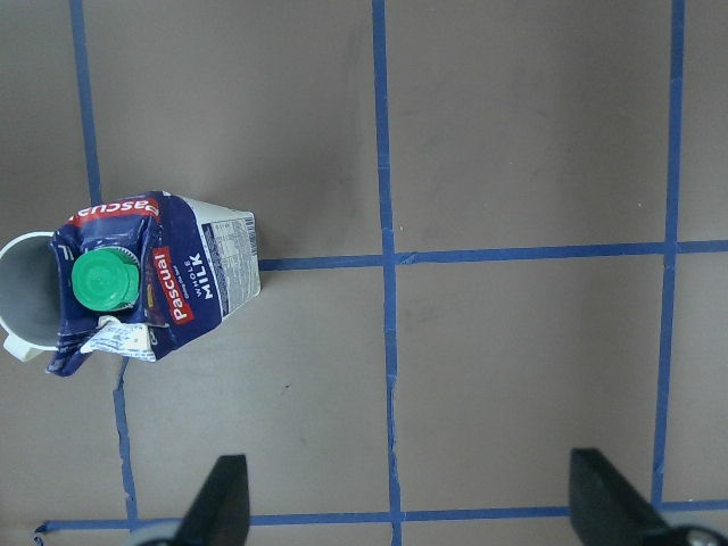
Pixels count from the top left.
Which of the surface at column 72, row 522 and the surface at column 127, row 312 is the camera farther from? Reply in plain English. the surface at column 72, row 522
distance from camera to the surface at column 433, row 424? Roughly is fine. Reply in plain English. Around 19 inches.
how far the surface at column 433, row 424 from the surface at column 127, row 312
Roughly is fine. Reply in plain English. Straight line: 12 inches.
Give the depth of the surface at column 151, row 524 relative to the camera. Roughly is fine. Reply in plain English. 19 inches or so.
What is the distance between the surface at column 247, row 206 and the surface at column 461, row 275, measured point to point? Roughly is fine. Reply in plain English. It's about 8 inches.
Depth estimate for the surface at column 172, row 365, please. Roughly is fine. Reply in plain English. 19 inches, roughly.
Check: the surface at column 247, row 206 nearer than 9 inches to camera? No.
